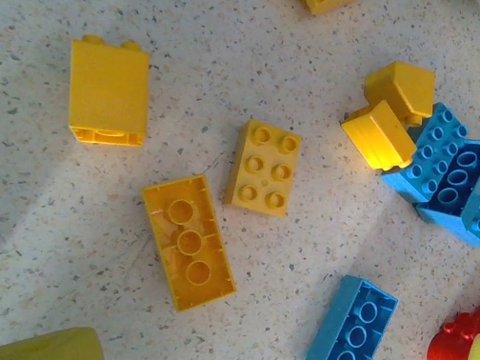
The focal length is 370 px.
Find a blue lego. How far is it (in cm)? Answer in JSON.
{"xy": [346, 344], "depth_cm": 22.6}
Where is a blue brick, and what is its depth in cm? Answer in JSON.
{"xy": [474, 195], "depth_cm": 24.5}
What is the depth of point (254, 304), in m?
0.221
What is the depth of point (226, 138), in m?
0.215
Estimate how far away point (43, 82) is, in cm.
18.0
